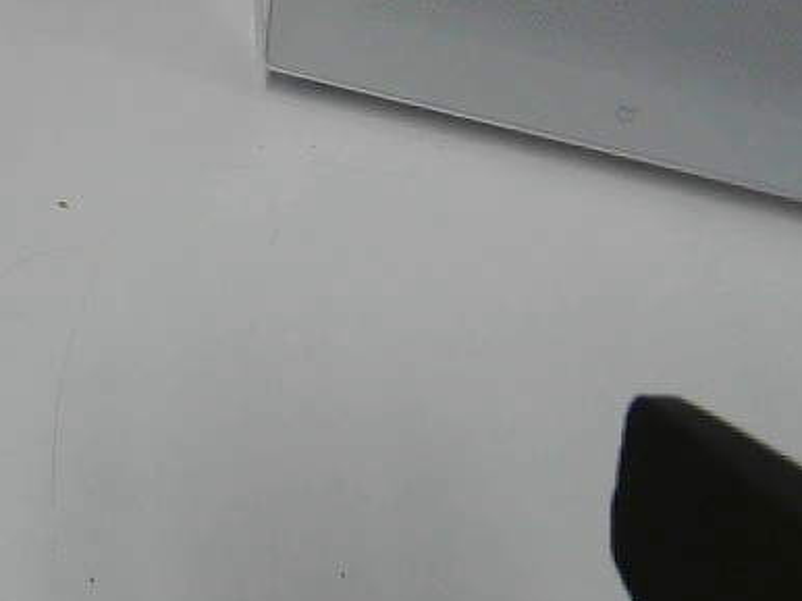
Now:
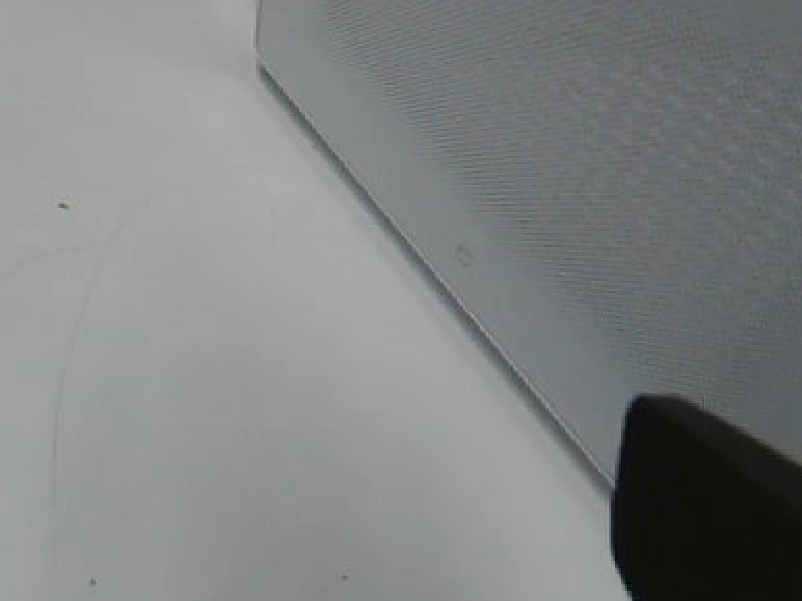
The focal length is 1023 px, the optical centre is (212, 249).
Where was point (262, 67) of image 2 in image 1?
[270, 70]
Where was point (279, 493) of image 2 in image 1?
[278, 492]
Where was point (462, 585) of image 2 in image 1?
[461, 584]
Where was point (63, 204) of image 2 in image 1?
[62, 204]
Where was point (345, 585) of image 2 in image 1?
[345, 584]
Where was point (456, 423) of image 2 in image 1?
[455, 422]
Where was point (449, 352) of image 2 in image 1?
[449, 351]
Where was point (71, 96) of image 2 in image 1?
[71, 96]
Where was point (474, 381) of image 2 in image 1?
[474, 380]
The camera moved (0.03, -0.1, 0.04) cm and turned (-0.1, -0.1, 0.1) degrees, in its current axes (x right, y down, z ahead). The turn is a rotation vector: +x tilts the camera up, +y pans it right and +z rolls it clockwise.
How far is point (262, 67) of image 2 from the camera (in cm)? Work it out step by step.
Match in image 1: (270, 70)
Lens distortion: small
Without the rotation = (270, 70) rotated by (0.1, 0.1, -0.1) degrees = (271, 68)
Shift in x = 271 − 262 = 9 px, too small to triangulate
Estimated depth ≈ 56.3 cm
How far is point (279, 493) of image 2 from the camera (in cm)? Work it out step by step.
Match in image 1: (278, 492)
Lens distortion: small
Without the rotation = (278, 492) rotated by (0.1, 0.1, -0.1) degrees = (280, 490)
Shift in y = 490 − 493 = -3 px, too small to triangulate
Estimated depth ≈ 39.5 cm
